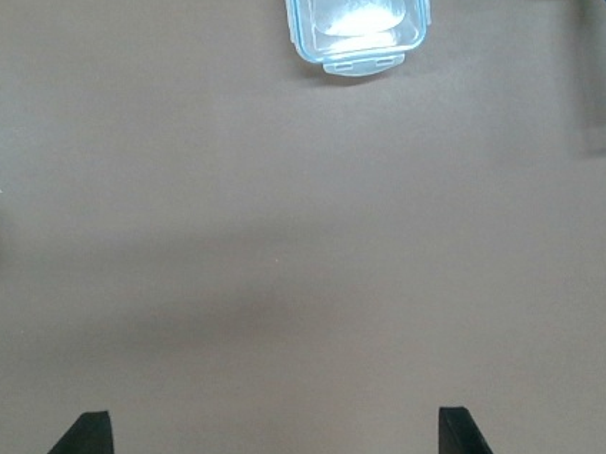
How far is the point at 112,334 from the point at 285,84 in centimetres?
36.3

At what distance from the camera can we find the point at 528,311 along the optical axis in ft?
2.127

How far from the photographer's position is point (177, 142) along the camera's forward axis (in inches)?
24.98

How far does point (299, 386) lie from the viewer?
0.674 metres

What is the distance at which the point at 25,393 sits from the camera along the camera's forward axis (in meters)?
0.690

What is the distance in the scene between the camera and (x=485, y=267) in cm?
64.3

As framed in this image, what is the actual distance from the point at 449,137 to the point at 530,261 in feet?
0.573

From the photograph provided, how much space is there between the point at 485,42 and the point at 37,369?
2.149 ft

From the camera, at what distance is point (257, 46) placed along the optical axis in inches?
24.18

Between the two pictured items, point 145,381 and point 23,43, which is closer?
point 23,43

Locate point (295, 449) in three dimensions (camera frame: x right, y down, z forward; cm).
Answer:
(-1.0, 27.5, 68.7)

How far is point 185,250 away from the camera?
654 mm

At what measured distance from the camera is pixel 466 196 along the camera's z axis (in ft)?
2.070

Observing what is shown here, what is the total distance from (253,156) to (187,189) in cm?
8.6

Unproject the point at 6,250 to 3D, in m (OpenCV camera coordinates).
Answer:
(-0.353, 0.028, 0.663)

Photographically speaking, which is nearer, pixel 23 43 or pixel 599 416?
pixel 23 43

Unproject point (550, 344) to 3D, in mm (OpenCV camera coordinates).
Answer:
(296, 141, 653)

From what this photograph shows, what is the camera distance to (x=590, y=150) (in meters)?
0.617

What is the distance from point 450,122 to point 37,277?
1.702 ft

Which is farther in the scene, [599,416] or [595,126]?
[599,416]

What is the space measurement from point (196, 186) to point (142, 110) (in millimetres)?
105
